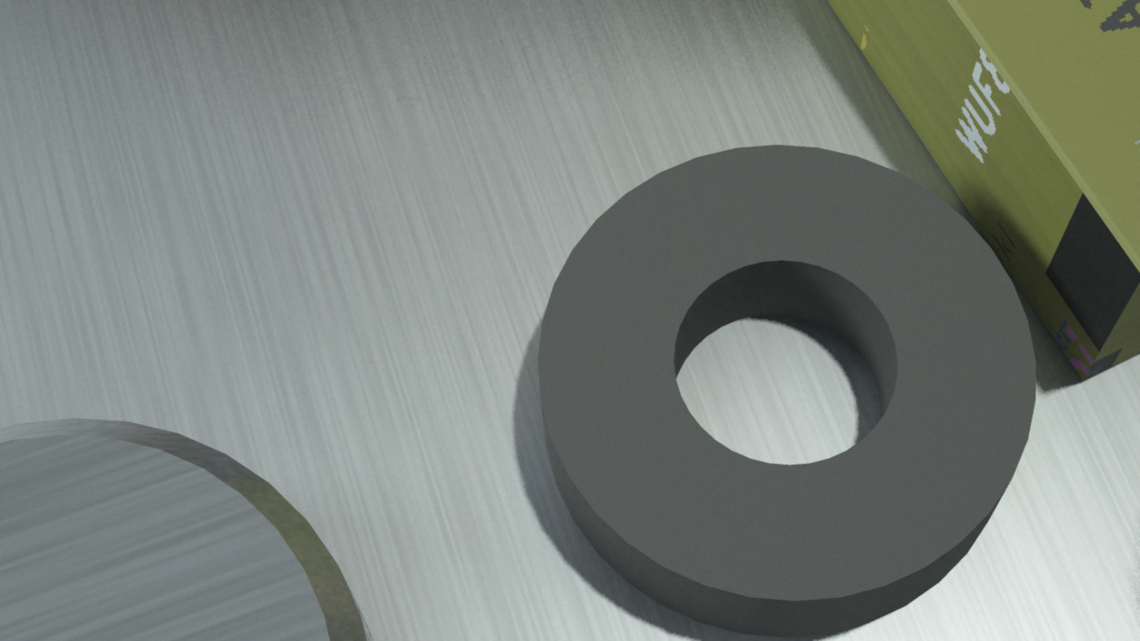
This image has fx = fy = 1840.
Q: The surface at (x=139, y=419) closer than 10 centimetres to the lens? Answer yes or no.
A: No
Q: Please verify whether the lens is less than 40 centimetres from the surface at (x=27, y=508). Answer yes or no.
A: Yes
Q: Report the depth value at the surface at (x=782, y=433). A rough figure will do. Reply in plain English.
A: 28 centimetres, roughly.
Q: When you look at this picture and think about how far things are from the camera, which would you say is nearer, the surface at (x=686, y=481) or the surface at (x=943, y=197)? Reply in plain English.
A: the surface at (x=686, y=481)
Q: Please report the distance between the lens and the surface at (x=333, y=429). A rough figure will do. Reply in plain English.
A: Roughly 28 centimetres from the viewpoint.
